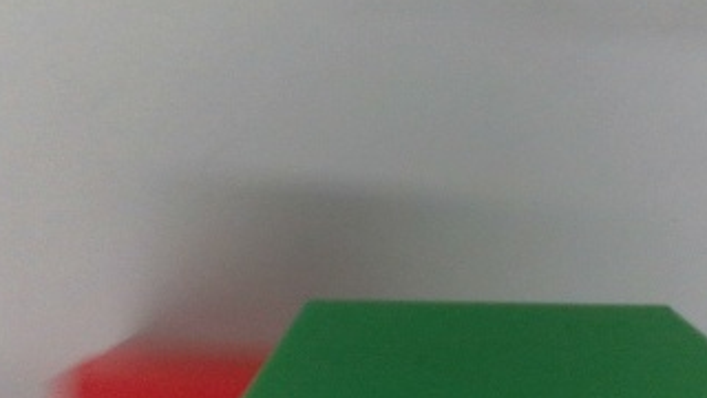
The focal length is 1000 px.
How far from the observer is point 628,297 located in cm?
24.9

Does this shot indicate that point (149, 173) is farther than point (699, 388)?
Yes

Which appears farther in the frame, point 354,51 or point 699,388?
point 354,51

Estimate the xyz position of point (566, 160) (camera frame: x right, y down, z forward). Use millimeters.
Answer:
(53, -10, 249)

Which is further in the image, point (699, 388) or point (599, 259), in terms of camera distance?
point (599, 259)

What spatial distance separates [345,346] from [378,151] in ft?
0.415

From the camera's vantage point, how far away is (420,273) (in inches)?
9.83

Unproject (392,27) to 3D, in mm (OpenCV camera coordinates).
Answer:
(10, -42, 248)

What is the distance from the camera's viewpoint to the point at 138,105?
0.249m

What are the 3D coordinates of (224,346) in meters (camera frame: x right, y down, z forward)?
(-0.032, 0.037, 0.251)

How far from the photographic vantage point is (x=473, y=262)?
0.249m

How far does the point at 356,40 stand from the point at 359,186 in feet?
0.117

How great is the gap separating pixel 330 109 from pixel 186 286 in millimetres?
56

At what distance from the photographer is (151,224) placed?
250mm

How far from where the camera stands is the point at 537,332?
13.2 centimetres

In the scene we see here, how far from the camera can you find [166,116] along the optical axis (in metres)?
0.249

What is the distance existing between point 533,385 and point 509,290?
0.485 ft

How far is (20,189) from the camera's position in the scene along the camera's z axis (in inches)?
9.83

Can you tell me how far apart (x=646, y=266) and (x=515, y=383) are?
15.6cm

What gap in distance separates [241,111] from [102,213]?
0.042 meters

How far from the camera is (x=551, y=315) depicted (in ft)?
0.473
